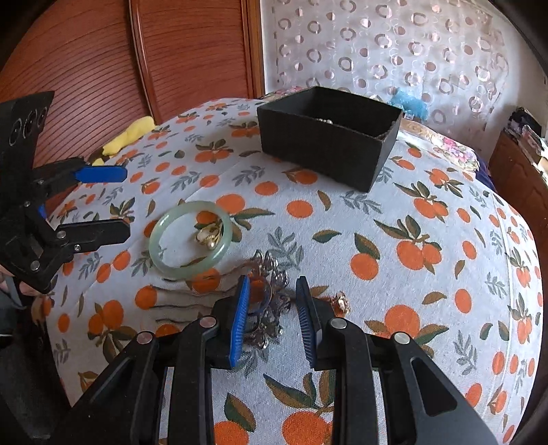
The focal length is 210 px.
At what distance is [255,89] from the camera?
117.9 centimetres

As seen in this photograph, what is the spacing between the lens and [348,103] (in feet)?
0.749

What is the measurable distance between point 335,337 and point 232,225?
0.119 metres

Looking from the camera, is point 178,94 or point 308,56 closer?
point 178,94

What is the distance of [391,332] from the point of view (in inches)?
4.14

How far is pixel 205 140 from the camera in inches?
10.53

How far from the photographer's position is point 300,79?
68.23 inches

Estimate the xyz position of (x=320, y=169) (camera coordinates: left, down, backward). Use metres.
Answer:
(-0.046, -0.059, -0.195)

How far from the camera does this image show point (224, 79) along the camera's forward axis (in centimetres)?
94.6

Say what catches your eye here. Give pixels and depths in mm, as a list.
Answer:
- silver jewelry (270,291): 115 mm

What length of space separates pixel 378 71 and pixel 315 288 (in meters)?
2.071

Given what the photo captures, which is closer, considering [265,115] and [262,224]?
[262,224]

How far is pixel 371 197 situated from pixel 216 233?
13.9cm

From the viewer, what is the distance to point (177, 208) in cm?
17.9

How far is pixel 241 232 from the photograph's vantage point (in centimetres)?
16.1

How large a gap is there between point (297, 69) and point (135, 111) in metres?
1.726

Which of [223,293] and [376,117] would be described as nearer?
[223,293]

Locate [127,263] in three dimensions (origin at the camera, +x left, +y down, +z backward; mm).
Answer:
(125, 28, -148)
